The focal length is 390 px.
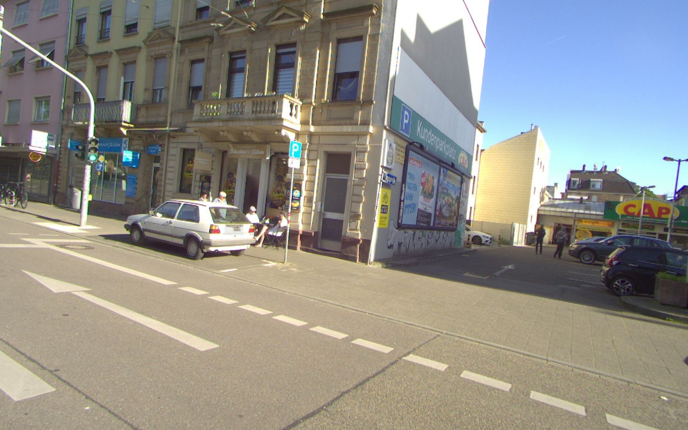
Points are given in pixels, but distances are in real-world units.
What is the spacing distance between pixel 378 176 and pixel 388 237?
217 cm

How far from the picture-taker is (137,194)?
18456 mm

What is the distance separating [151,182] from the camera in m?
18.8

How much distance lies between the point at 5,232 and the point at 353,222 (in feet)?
32.2

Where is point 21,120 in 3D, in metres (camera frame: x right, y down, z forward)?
(-20.38, -5.73, 25.01)

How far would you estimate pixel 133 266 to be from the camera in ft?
27.7

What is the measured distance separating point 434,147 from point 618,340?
1068 centimetres

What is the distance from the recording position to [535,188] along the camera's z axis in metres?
44.9

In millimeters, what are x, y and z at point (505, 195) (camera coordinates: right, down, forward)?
(17930, -2115, 43536)

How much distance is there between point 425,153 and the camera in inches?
608

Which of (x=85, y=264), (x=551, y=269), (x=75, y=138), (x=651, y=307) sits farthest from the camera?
(x=75, y=138)

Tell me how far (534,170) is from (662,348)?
39613 millimetres

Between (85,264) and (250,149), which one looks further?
(250,149)

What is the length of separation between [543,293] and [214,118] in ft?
39.6

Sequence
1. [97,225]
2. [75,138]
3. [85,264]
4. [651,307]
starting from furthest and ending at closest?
[75,138]
[97,225]
[651,307]
[85,264]

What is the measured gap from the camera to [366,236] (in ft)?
40.2

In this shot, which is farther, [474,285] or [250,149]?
[250,149]

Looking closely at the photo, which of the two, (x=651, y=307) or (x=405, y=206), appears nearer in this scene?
(x=651, y=307)

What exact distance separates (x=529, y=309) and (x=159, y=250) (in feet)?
31.0

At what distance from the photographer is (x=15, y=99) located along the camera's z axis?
25.6 metres

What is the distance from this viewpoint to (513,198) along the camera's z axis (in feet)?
141

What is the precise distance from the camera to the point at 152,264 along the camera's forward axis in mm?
9055

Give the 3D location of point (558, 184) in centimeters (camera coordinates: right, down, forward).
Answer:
(3876, -538, 7095)
